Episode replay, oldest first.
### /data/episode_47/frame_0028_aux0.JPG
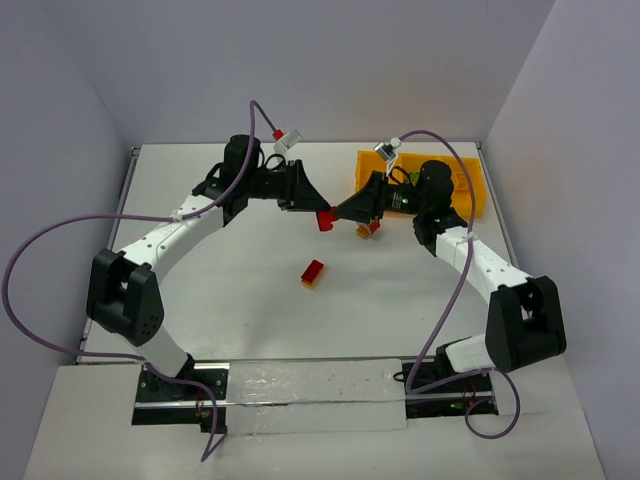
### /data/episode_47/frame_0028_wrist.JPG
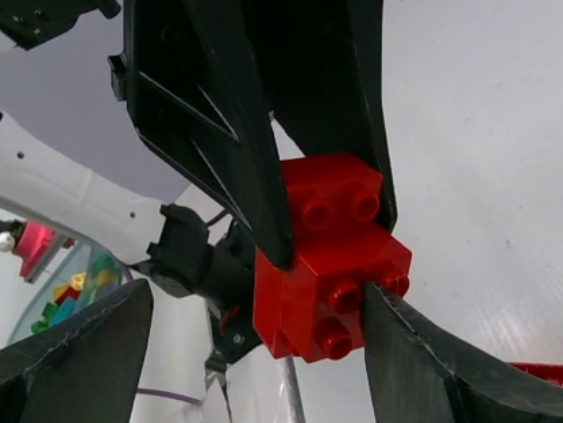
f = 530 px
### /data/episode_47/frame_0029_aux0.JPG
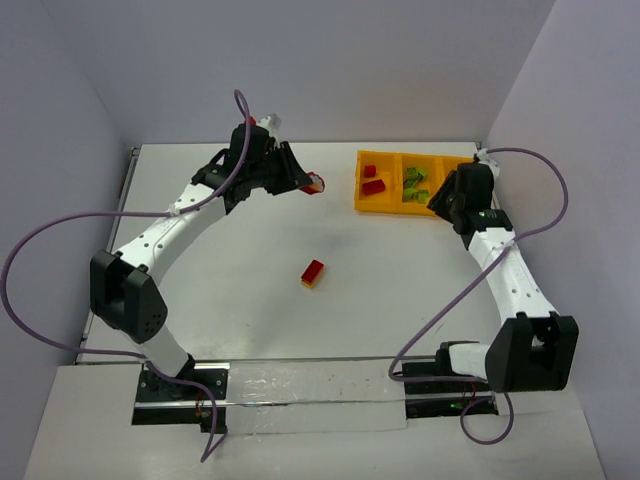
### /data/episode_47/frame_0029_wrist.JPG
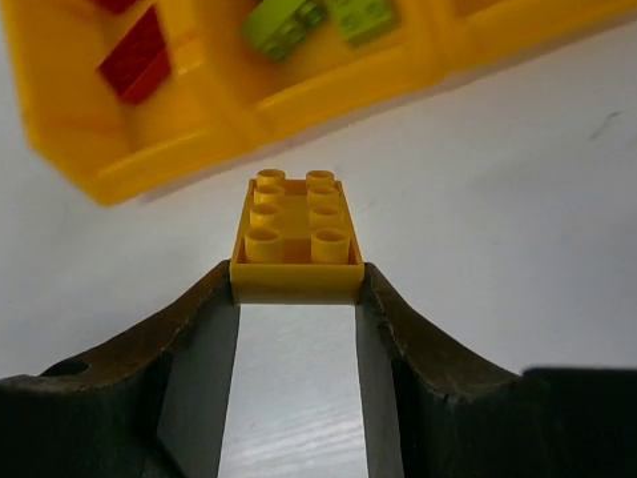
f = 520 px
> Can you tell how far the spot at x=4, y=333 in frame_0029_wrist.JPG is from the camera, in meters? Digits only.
0.42
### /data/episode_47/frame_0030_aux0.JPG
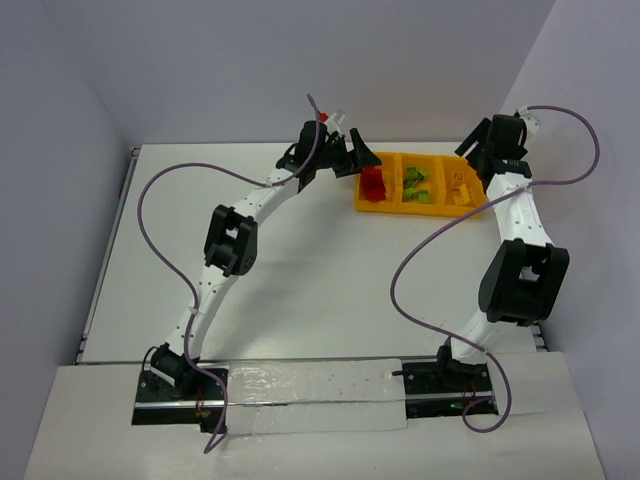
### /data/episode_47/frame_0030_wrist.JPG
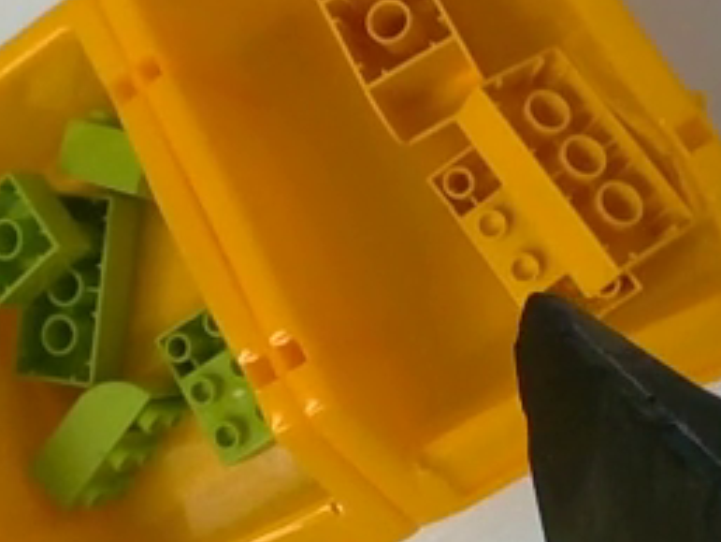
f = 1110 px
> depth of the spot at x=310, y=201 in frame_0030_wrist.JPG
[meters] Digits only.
0.34
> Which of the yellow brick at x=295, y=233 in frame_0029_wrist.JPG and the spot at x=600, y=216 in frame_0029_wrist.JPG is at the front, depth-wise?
yellow brick at x=295, y=233 in frame_0029_wrist.JPG
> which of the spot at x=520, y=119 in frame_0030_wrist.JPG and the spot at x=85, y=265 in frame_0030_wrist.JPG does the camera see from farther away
spot at x=85, y=265 in frame_0030_wrist.JPG
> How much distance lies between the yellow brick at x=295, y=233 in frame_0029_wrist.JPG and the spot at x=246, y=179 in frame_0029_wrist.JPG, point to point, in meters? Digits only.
0.20
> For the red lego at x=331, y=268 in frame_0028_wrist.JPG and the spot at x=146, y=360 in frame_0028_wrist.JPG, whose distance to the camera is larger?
spot at x=146, y=360 in frame_0028_wrist.JPG
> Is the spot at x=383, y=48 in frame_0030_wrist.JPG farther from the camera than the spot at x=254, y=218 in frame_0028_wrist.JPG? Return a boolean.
True
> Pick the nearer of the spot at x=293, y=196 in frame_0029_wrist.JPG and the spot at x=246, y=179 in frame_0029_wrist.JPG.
spot at x=293, y=196 in frame_0029_wrist.JPG
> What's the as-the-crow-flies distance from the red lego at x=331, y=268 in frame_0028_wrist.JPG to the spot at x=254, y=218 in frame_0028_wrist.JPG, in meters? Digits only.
0.03
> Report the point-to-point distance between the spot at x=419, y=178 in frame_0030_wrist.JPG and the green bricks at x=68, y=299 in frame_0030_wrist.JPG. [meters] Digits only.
0.12
